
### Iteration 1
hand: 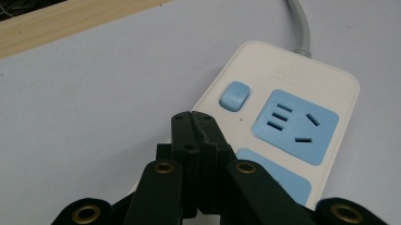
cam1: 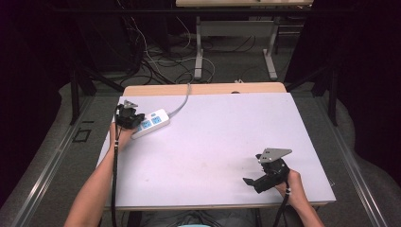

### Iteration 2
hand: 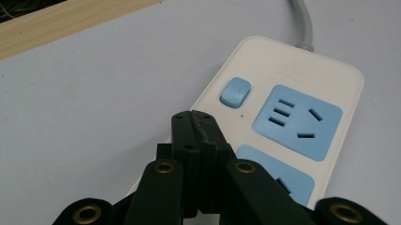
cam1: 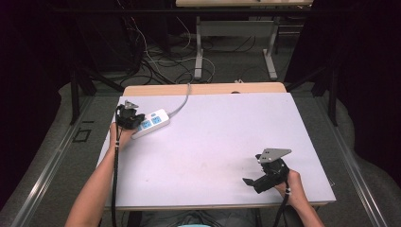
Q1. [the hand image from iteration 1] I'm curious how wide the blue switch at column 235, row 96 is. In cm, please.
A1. About 1.1 cm.

